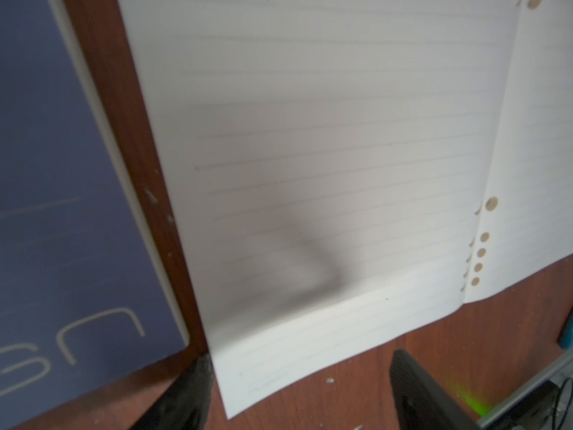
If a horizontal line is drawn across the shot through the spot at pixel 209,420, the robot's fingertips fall above it.
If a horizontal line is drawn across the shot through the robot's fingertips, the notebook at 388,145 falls above it.
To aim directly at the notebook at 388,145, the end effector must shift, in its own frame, up.
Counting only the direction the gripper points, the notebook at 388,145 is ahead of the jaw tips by 3.9 centimetres.
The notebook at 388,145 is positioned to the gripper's right.
